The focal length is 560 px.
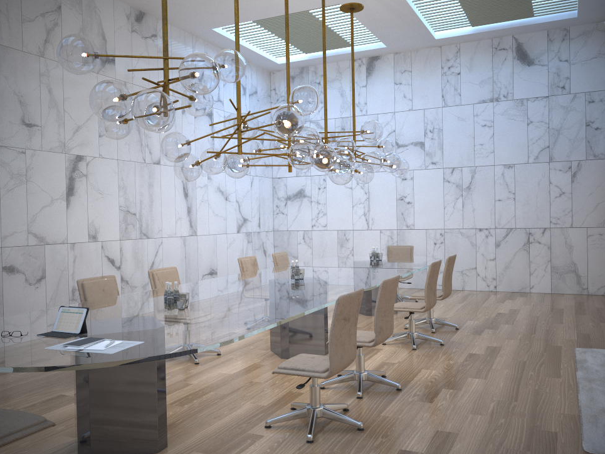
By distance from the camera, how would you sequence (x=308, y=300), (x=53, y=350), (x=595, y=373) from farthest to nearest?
1. (x=595, y=373)
2. (x=308, y=300)
3. (x=53, y=350)

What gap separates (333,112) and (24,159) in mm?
7008

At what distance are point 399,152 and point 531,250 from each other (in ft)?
10.9

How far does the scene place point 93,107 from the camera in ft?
12.2

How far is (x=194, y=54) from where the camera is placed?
147 inches

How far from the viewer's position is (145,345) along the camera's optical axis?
3.12m

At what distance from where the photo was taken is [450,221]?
11.4 meters

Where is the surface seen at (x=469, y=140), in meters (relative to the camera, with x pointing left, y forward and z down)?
(-3.37, 11.19, -1.74)

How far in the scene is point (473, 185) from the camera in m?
11.2

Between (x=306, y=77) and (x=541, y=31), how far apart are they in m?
4.95

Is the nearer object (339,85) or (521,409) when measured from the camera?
(521,409)

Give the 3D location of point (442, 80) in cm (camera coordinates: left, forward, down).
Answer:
(-287, 1139, -300)

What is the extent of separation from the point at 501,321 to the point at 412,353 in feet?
7.66

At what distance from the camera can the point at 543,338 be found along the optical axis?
6774mm

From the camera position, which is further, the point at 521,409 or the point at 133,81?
the point at 133,81

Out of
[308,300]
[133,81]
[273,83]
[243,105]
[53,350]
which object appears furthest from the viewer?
[273,83]

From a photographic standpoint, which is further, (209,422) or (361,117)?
(361,117)

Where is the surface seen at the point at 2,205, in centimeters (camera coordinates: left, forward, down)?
(370, 689, -26)

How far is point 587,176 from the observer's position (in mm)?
10285

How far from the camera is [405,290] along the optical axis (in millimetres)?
11495

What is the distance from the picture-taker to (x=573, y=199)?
1040cm

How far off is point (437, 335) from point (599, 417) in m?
3.06

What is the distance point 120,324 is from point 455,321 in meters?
5.49
